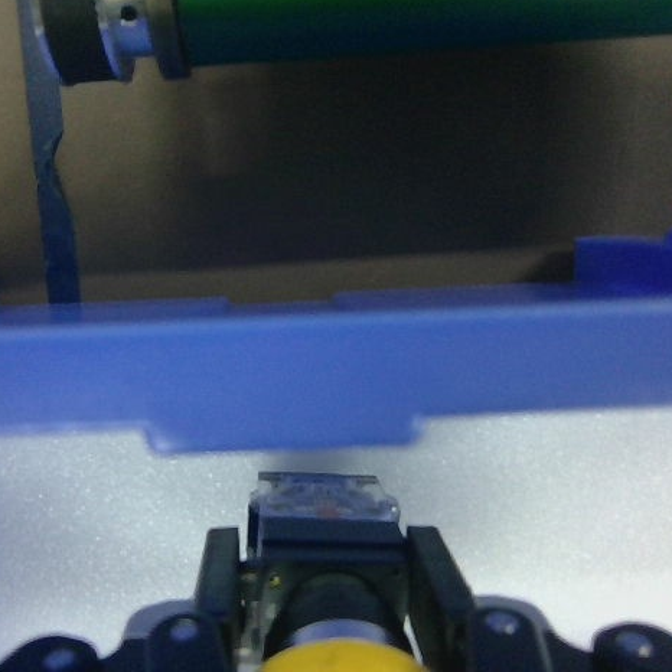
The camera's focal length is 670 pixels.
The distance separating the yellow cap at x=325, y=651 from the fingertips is 4.7 centimetres.
